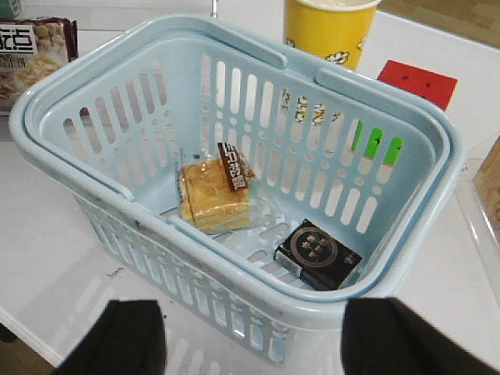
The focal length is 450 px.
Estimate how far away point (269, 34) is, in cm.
78.4
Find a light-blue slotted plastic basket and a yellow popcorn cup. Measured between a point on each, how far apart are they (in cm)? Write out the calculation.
Light-blue slotted plastic basket: pixel (354, 156), depth: about 42.8 cm
Yellow popcorn cup: pixel (332, 32), depth: about 51.2 cm
Offset across the image: about 14.8 cm
Depth offset = 51.2 - 42.8 = 8.4 cm
Straight-line distance = sqrt(offset across the image^2 + depth offset^2) = sqrt(14.8^2 + 8.4^2) = 17.0 cm
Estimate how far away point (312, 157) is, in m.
0.47
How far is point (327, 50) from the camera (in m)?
0.53
